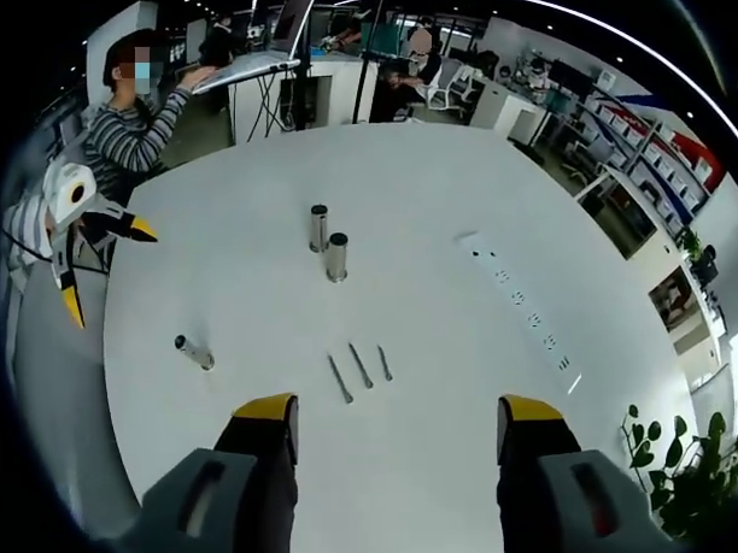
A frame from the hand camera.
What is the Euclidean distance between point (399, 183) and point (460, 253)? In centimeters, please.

The real-world distance between point (399, 183) and point (460, 253) is approximately 18.2 cm.

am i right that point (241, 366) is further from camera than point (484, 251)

No

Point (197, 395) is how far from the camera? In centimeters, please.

Relative to the camera, point (197, 395) sits at a depth of 20.6 cm.

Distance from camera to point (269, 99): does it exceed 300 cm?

No

